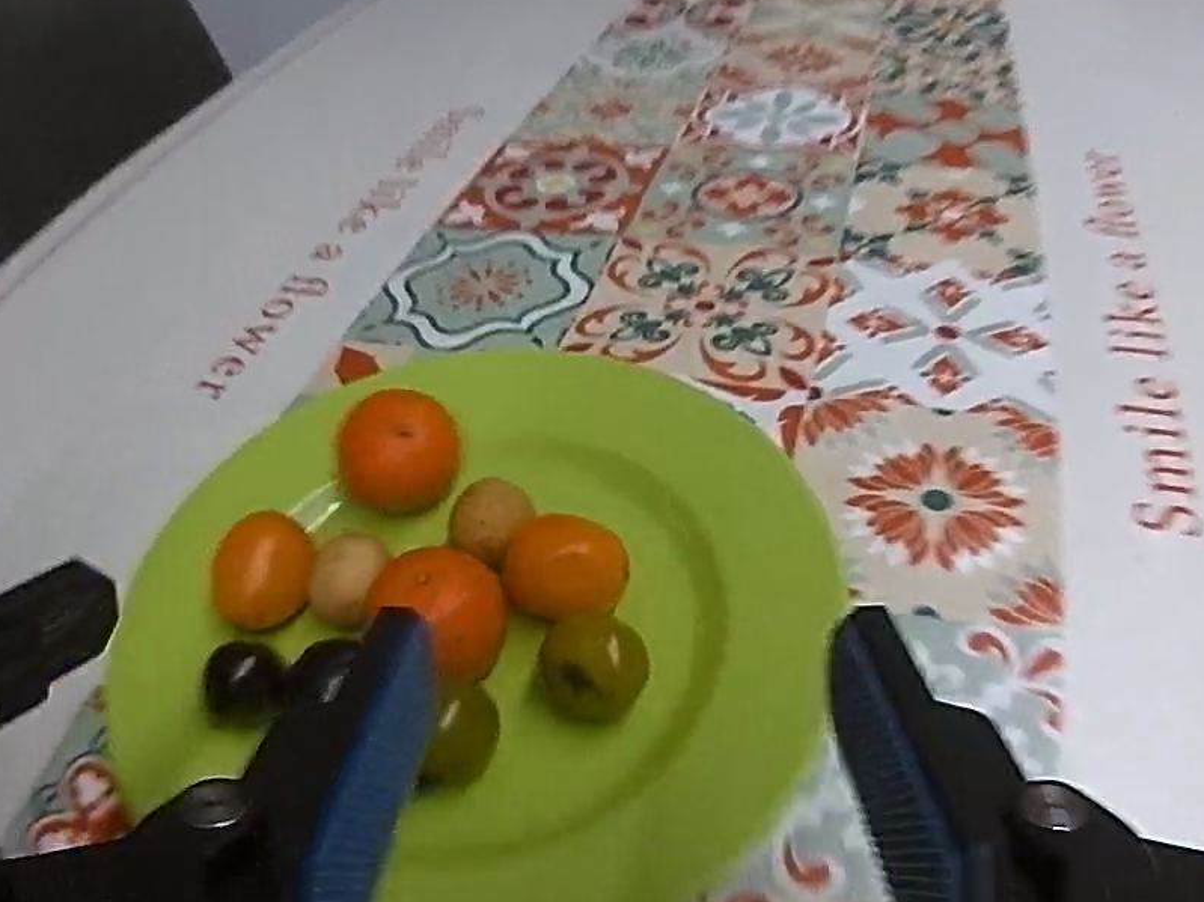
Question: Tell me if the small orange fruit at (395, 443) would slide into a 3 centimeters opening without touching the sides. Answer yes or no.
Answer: No.

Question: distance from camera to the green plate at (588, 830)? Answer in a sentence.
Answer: Looking through the camera, the green plate at (588, 830) is about 20.6 centimeters away.

